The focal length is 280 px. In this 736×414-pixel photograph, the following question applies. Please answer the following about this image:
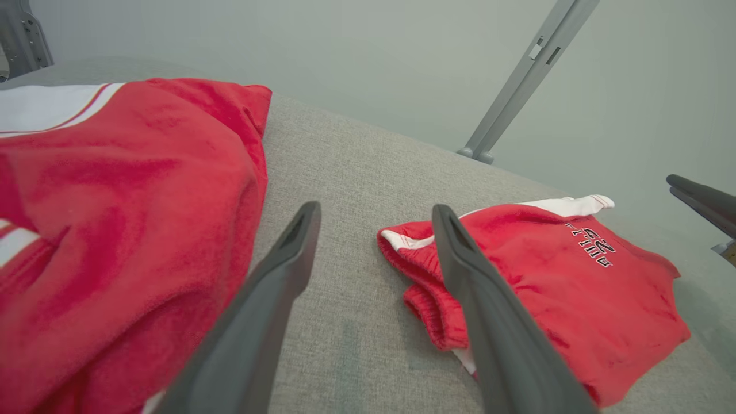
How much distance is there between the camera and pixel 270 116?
27.5 cm

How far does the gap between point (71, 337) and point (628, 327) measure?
0.965ft

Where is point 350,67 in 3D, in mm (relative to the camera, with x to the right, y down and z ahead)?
(-33, -257, 545)

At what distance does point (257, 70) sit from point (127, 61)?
0.288 m

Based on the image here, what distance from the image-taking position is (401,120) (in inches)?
24.17

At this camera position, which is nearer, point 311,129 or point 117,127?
point 117,127

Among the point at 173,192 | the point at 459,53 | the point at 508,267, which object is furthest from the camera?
the point at 459,53

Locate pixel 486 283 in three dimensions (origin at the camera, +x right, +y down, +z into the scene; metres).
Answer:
(0.029, 0.021, 0.068)

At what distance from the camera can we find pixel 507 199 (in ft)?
0.986

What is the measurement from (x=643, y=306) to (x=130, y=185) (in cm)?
36.4

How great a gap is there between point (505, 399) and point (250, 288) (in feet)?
0.196

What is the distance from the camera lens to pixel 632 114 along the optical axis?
1.886ft

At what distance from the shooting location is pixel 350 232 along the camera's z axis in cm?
19.7

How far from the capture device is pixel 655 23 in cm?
46.2

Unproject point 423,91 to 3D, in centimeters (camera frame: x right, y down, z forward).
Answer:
(11.6, -22.0, 57.0)

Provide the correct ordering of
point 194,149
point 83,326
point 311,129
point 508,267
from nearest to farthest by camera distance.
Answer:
point 83,326 < point 194,149 < point 508,267 < point 311,129

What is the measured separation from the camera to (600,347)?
0.526 feet

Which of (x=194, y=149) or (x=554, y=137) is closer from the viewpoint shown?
(x=194, y=149)

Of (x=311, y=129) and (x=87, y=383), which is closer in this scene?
(x=87, y=383)

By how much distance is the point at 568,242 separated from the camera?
25.2cm

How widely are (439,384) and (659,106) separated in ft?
2.531

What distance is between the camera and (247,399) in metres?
0.054

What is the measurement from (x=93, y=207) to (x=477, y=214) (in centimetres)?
24.0
